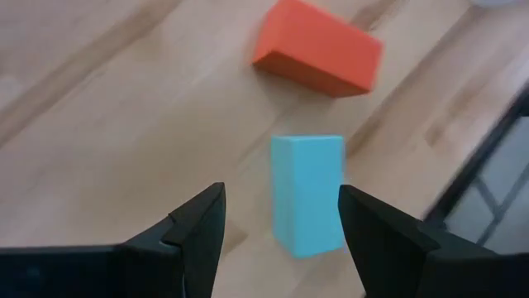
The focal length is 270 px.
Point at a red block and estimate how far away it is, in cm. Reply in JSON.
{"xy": [317, 46], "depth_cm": 13.1}
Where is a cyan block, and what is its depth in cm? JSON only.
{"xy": [308, 192], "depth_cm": 13.5}
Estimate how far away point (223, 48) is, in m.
0.14
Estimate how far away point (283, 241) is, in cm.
15.1
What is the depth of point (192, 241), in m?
0.07
